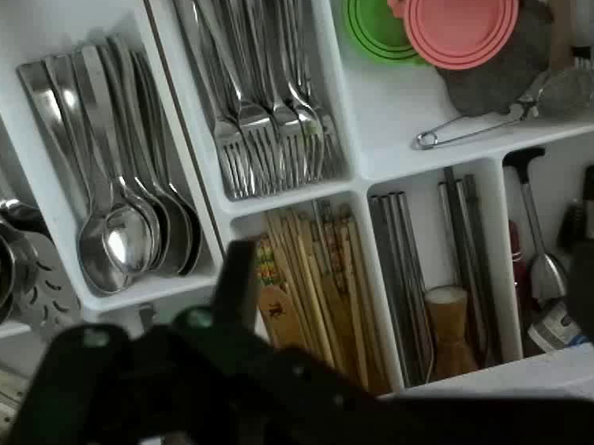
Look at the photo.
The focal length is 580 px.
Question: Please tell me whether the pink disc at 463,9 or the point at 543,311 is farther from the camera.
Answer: point at 543,311

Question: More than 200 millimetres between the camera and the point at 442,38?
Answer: Yes

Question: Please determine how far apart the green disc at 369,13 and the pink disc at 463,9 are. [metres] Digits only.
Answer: 0.075

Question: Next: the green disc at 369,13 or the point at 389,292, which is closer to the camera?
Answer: green disc at 369,13

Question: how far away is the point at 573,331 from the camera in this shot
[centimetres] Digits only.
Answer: 53.4

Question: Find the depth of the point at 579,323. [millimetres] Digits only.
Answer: 158

